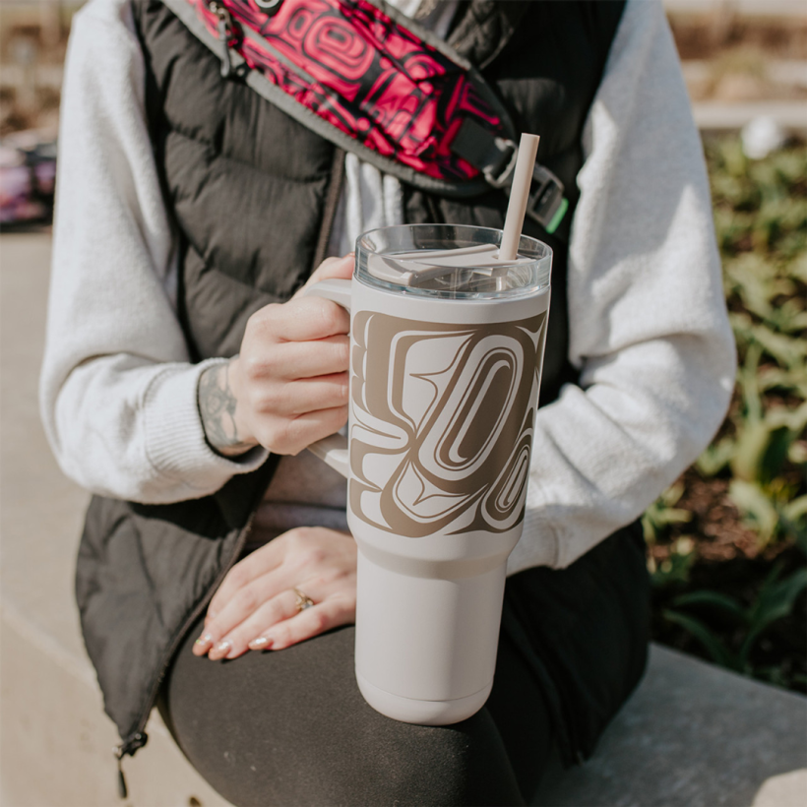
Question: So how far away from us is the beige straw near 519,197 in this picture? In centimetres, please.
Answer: Approximately 59.2 centimetres

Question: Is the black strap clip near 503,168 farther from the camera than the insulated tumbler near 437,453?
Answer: Yep

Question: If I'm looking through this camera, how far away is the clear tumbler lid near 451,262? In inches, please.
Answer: Approximately 24.0 inches

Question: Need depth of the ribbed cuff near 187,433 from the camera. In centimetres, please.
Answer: Approximately 79.6 centimetres

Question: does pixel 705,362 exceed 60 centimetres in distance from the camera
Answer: Yep

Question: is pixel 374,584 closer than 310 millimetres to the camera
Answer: Nope

